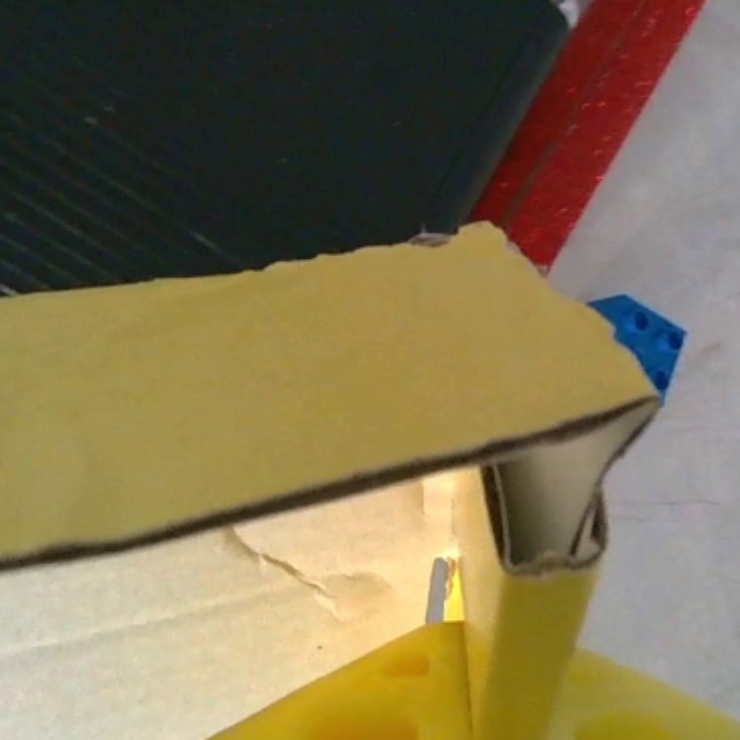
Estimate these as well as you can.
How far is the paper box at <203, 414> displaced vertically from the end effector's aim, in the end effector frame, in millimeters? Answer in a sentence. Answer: Moving 44 millimetres up aligns it.
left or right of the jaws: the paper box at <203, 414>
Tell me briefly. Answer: Hmm, left.
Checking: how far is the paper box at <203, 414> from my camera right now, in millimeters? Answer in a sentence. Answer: I'd estimate 58 millimetres.
